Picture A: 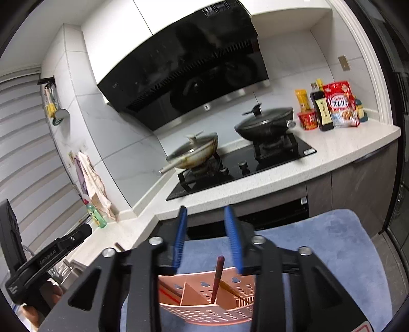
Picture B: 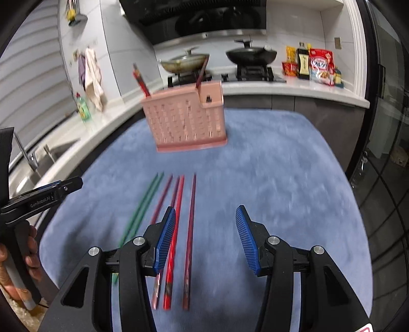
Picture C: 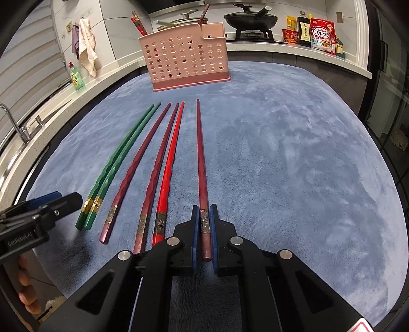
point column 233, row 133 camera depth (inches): 7.2
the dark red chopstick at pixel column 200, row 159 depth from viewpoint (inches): 6.3
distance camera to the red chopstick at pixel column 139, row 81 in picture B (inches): 12.6
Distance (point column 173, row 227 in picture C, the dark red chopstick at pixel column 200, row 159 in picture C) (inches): 2.9
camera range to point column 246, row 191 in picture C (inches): 5.2
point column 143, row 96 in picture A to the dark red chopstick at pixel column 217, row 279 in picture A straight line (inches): 37.2
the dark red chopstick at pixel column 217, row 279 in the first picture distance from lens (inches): 7.6
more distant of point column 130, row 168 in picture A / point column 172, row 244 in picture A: point column 130, row 168 in picture A
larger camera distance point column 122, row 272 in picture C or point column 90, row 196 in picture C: point column 90, row 196 in picture C
